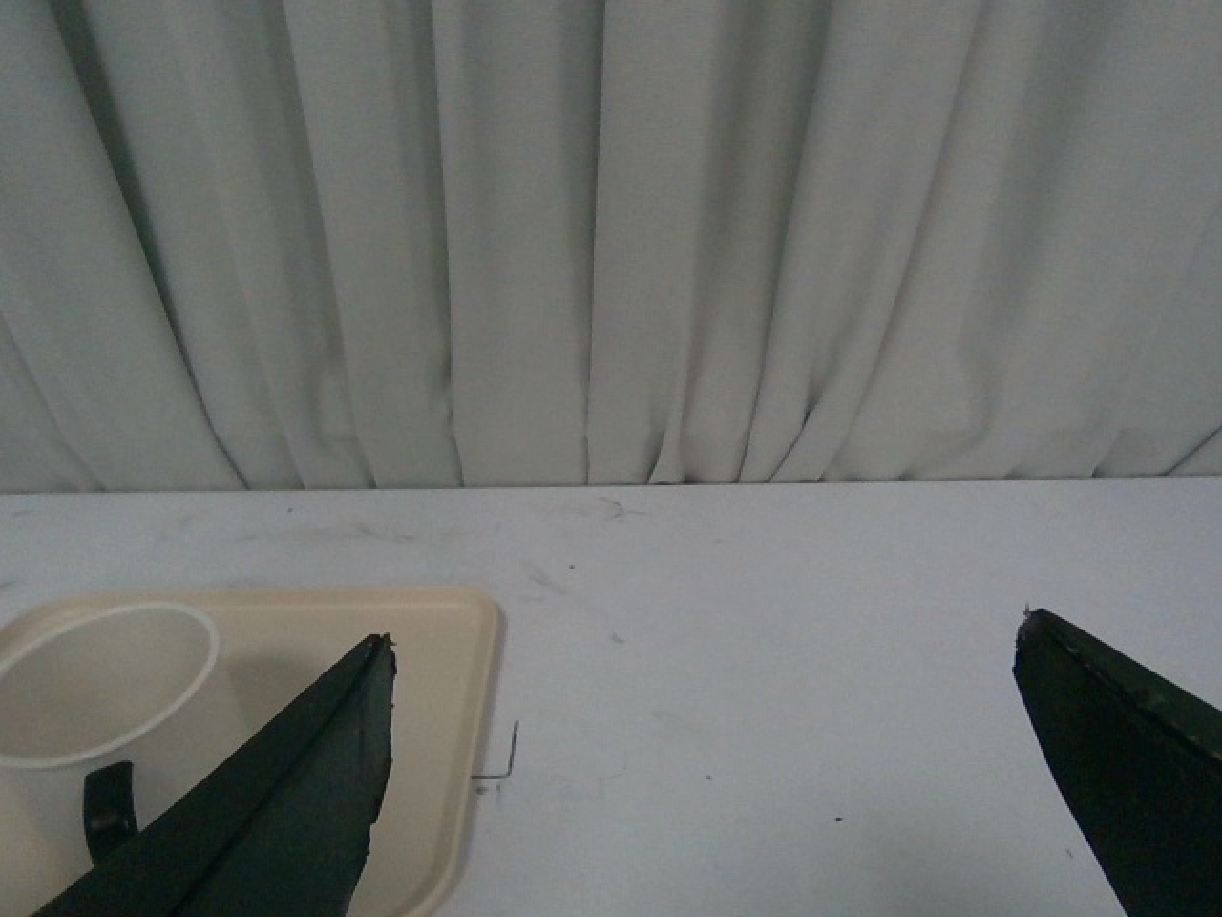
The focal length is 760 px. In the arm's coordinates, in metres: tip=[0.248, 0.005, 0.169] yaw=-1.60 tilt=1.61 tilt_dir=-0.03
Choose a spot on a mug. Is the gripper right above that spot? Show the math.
Mug: pixel (96, 688)
Going straight down, the gripper lands: below the picture
Gap right in the picture ≈ -0.265 m
Gap up in the picture ≈ 0.196 m
Picture right, in the arm's axes = (cos(yaw), sin(yaw)) = (cos(-1.60), sin(-1.60)) = (-0.029, -1.000)
Picture up, in the arm's axes = (-sin(yaw), cos(yaw)) = (1.000, -0.029)
Move = gap right × picture right + gap up × picture up = -0.265 × (-0.029, -1.000) + 0.196 × (1.000, -0.029) = (0.204, 0.259) m
Goal = tip + move = (0.248, 0.005) + (0.204, 0.259) = (0.452, 0.264) m
Distance to move = √(0.204² + 0.259²) = 0.330 m
Lined up (within 0.02 m)? 0.330 ≥ 0.02, so no
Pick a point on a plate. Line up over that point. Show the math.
Plate: pixel (430, 765)
Going straight down, the gripper lands: below the picture
Gap right in the picture ≈ -0.108 m
Gap up in the picture ≈ 0.201 m
Picture right, in the arm's axes = (cos(yaw), sin(yaw)) = (cos(-1.60), sin(-1.60)) = (-0.029, -1.000)
Picture up, in the arm's axes = (-sin(yaw), cos(yaw)) = (1.000, -0.029)
Move = gap right × picture right + gap up × picture up = -0.108 × (-0.029, -1.000) + 0.201 × (1.000, -0.029) = (0.204, 0.102) m
Goal = tip + move = (0.248, 0.005) + (0.204, 0.102) = (0.452, 0.107) m
Distance to move = √(0.204² + 0.102²) = 0.228 m
Lined up before moving (within 0.02 m)? 0.228 ≥ 0.02, so no
